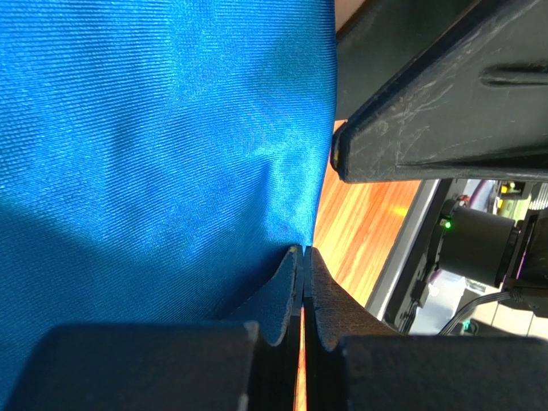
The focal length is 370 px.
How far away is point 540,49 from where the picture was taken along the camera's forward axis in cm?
7.6

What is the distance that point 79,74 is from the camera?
72mm

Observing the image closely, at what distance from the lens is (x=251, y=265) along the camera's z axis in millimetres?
125

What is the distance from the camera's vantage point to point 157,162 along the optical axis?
0.297ft

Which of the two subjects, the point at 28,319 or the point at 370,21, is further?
the point at 370,21

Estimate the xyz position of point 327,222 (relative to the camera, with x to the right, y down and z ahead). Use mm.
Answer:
(25, 8, 173)

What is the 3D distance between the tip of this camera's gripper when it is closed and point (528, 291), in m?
0.223

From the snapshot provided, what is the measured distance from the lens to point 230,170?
10.7cm

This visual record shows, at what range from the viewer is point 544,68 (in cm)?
7.8

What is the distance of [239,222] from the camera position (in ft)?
0.377

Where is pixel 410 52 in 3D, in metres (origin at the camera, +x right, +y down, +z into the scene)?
(0.046, -0.052, 0.122)

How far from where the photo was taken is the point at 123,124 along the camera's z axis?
0.267 feet

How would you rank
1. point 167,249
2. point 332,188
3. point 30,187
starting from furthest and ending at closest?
point 332,188, point 167,249, point 30,187

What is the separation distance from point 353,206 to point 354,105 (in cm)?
7.5

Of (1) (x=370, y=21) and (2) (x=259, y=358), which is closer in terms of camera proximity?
(2) (x=259, y=358)

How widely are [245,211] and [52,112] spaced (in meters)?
0.058

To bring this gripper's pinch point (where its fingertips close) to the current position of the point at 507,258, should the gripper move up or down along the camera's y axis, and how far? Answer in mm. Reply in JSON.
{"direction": "down", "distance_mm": 23}

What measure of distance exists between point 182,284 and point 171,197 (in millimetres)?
26

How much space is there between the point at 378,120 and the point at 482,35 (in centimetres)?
2.7

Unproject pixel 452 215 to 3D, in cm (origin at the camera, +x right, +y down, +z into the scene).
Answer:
(16.1, 0.9, 32.1)

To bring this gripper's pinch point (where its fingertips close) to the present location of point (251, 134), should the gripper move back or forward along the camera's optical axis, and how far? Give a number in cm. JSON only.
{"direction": "back", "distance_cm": 4.0}

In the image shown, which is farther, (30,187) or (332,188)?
(332,188)

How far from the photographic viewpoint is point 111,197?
0.084m

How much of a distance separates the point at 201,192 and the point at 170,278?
0.025 meters

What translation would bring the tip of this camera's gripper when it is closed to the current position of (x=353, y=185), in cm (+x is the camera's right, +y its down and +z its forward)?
(2.9, -3.0, 3.7)

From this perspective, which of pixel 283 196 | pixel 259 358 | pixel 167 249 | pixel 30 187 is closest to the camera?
pixel 259 358

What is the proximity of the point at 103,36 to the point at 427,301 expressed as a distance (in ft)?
1.180
